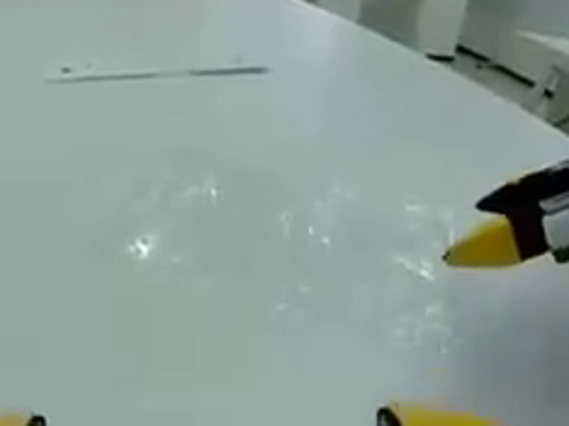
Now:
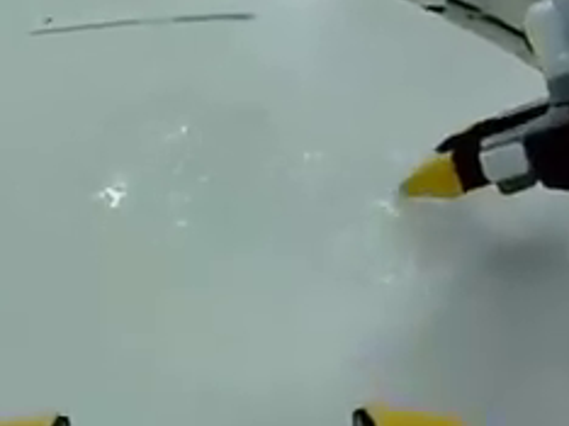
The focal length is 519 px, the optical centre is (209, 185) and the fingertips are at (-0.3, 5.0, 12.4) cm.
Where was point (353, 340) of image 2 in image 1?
[369, 390]
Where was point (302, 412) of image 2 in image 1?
out of view
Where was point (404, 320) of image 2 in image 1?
[419, 372]
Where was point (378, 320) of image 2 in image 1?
[393, 372]
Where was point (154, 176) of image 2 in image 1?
[171, 229]
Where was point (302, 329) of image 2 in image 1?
[319, 379]
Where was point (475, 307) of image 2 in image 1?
[488, 361]
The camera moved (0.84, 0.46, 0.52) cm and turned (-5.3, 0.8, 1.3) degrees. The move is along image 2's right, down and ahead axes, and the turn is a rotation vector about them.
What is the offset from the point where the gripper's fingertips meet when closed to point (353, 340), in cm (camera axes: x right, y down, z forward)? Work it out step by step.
Match in image 1: (369, 390)
Lens distortion: too large to triangulate
Depth by eye ≈ 25.7 cm
Right of the camera ≈ 7.6 cm
Down from the camera ≈ 8.2 cm
Offset = (right, down, depth) - fingertips = (7.6, 8.2, 25.7) - (-0.3, 5.0, 12.4) = (7.9, 3.2, 13.3) cm
Would closing now pinch that exact spot? no
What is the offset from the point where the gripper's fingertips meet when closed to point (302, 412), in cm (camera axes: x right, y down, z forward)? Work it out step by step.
Match in image 1: out of view, so can't triangulate
Depth by eye ≈ 21.9 cm
Right of the camera ≈ 4.3 cm
Down from the camera ≈ 10.4 cm
Offset = (right, down, depth) - fingertips = (4.3, 10.4, 21.9) - (-0.3, 5.0, 12.4) = (4.6, 5.4, 9.5) cm
Would closing now pinch that exact spot? no
